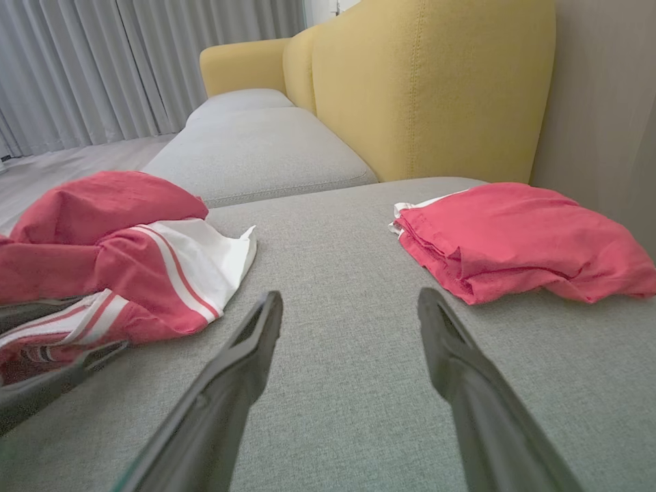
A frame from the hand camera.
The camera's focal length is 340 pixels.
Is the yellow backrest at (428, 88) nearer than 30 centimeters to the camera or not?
No.
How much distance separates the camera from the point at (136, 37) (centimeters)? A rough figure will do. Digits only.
310
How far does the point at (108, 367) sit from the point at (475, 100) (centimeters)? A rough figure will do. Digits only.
67
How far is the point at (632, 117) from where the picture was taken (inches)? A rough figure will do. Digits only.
21
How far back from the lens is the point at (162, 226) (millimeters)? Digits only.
290
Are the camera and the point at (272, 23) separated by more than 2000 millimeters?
Yes.
